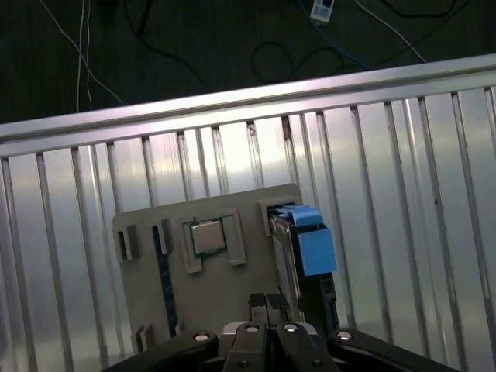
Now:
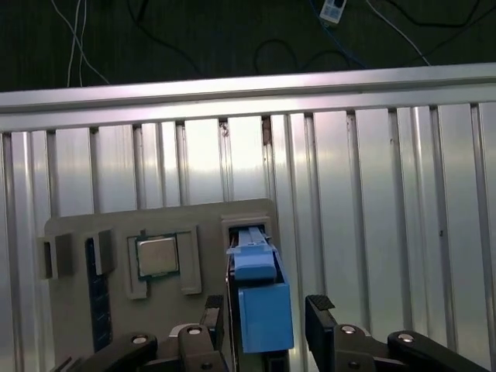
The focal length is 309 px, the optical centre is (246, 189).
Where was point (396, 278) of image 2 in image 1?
[402, 240]
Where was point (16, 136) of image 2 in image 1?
[82, 149]
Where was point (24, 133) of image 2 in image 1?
[88, 146]
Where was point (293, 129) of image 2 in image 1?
[308, 126]
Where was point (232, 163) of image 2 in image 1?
[260, 158]
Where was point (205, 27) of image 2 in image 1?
[203, 36]
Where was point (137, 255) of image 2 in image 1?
[192, 237]
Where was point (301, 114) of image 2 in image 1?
[314, 112]
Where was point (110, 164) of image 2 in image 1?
[161, 166]
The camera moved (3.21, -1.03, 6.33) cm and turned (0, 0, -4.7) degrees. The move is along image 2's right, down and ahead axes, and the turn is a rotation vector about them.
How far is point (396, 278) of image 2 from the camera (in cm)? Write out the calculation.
Same point in image 1: (402, 240)
Lens distortion: small
Without the rotation = (402, 240) rotated by (0, 0, 4.7) degrees = (397, 253)
Disparity in y = 253 - 278 = -25 px
Pixels from centre = 253 - 189 = 64 px
Depth = (focal length * move down - pixels from centre * move ahead) / disparity = (309 * (-1.03) - 64 * 6.33) / (-25) = (-318.27 - 405.12) / (-25) = -723.39 / (-25) = 28.9 cm
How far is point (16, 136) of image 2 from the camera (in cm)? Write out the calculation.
Same point in image 1: (82, 149)
Lens distortion: small
Without the rotation = (82, 149) rotated by (0, 0, 4.7) degrees = (86, 136)
Disparity in x = 86 - 16 = 70 px
Pixels from centre = 86 - 246 = -160 px
Depth = (focal length * move right - pixels from centre * move ahead) / disparity = (309 * 3.21 - (-160) * 6.33) / 70 = (991.89 - (-1012.8)) / 70 = 2004.69 / 70 = 28.6 cm
